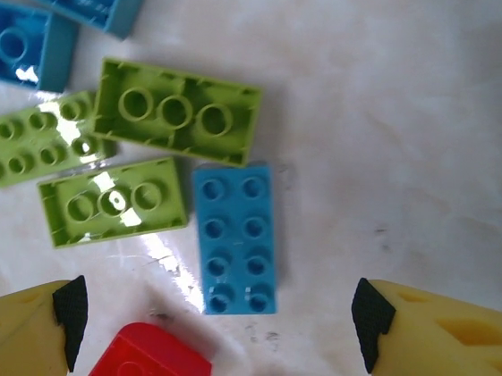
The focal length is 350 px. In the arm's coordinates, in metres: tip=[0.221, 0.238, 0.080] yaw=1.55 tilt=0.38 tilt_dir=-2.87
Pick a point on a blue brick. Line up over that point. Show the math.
Blue brick: at (234, 237)
Where the gripper would land: (232, 238)
Gap right in the picture ≈ 0.001 m
Gap up in the picture ≈ 0.000 m
Picture right, in the arm's axes = (cos(yaw), sin(yaw)) = (cos(1.55), sin(1.55)) = (0.021, 1.000)
Picture up, in the arm's axes = (-sin(yaw), cos(yaw)) = (-1.000, 0.021)
Move = gap right × picture right + gap up × picture up = 0.001 × (0.021, 1.000) + 0.000 × (-1.000, 0.021) = (0.000, 0.001) m
Goal = tip + move = (0.221, 0.238) + (0.000, 0.001) = (0.221, 0.239) m
Distance to move = √(0.000² + 0.001²) = 0.001 m
Lined up already (within 0.02 m)? 0.001 < 0.02, so yes
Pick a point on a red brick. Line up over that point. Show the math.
Red brick: at (163, 354)
Where the gripper would land: (232, 238)
Gap right in the picture ≈ -0.032 m
Gap up in the picture ≈ -0.055 m
Picture right, in the arm's axes = (cos(yaw), sin(yaw)) = (cos(1.55), sin(1.55)) = (0.021, 1.000)
Picture up, in the arm's axes = (-sin(yaw), cos(yaw)) = (-1.000, 0.021)
Move = gap right × picture right + gap up × picture up = -0.032 × (0.021, 1.000) + (-0.055) × (-1.000, 0.021) = (0.054, -0.033) m
Goal = tip + move = (0.221, 0.238) + (0.054, -0.033) = (0.275, 0.205) m
Distance to move = √(0.054² + (-0.033)²) = 0.063 m
Lined up already (within 0.02 m)? 0.063 ≥ 0.02, so no
